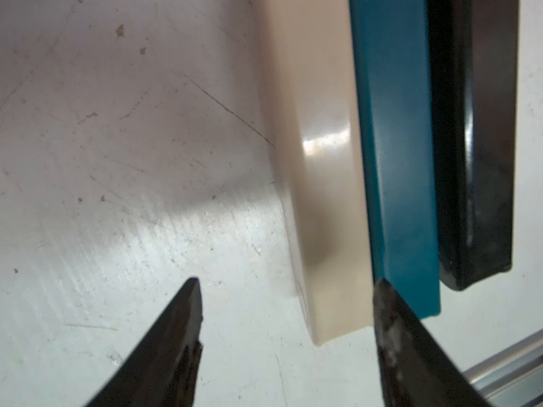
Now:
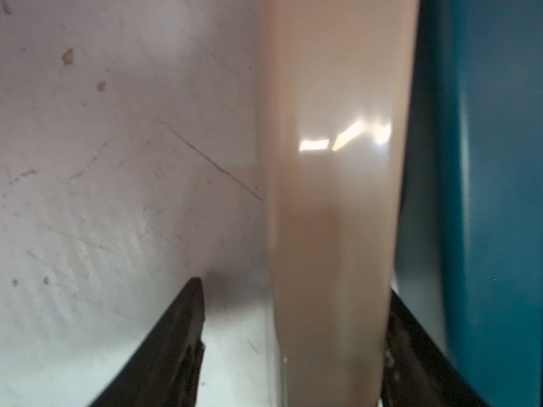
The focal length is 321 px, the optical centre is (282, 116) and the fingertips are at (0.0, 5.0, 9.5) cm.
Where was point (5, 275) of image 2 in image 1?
[73, 195]
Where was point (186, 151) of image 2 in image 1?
[202, 96]
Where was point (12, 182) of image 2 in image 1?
[79, 122]
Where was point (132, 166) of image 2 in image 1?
[164, 109]
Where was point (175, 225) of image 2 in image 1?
[196, 153]
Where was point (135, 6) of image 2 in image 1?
out of view
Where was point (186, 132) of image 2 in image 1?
[201, 82]
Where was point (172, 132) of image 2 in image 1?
[192, 82]
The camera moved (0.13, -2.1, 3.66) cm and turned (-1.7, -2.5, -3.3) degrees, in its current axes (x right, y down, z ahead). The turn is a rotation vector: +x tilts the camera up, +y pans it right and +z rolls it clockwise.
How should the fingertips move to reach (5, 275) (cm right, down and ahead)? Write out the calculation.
In image 1: (73, 195)
Lens distortion: small
Without the rotation = (73, 195) rotated by (1.7, 2.5, 3.3) degrees = (90, 172)
Parallax in y = 172 - 275 = -103 px
Pixels from centre = 172 - 116 = 56 px
Depth = (focal length · move down - pixels from centre · move ahead) / parallax = (321 · (-2.1) - 56 · 3.66) / (-103) = (-674.1 - 204.96) / (-103) = -879.06 / (-103) = 8.5 cm
Right of the camera ≈ -7.4 cm
Down from the camera ≈ 4.0 cm
From the fingertips = (right, down, depth) - fingertips = (-7.4, 4.0, 8.5) - (0.0, 5.0, 9.5) = (-7.4, -1.0, -1.0) cm
Is that point where the fingertips would close? no
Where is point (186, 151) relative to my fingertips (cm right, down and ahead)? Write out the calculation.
In image 1: (202, 96)
Lens distortion: small
Without the rotation = (202, 96) rotated by (1.7, 2.5, 3.3) degrees = (218, 83)
Parallax in y = 83 - 151 = -68 px
Pixels from centre = 83 - 116 = -33 px
Depth = (focal length · move down - pixels from centre · move ahead) / parallax = (321 · (-2.1) - (-33) · 3.66) / (-68) = (-674.1 - (-120.78)) / (-68) = -553.32 / (-68) = 8.1 cm
Right of the camera = (x - centre x) · depth / focal length = (186 - 282) · 8.1 / 321 = -2.4 cm
Down from the camera = (y - centre y) · depth / focal length = (151 - 116) · 8.1 / 321 = 0.9 cm
From the fingertips = (right, down, depth) - fingertips = (-2.4, 0.9, 8.1) - (0.0, 5.0, 9.5) = (-2.4, -4.1, -1.4) cm
Is that point where the fingertips would close? no
